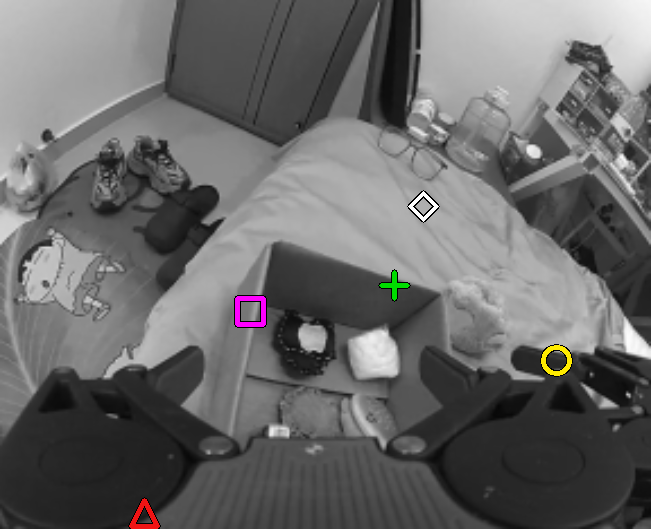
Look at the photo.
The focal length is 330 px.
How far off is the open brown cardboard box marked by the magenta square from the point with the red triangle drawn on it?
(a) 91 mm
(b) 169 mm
b

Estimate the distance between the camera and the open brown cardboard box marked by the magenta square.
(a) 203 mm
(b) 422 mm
a

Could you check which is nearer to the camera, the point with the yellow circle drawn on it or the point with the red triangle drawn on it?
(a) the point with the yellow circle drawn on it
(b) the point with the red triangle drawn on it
b

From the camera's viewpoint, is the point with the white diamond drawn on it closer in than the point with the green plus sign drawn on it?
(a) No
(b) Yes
a

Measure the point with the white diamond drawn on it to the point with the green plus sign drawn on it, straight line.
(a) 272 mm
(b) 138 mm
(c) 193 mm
a

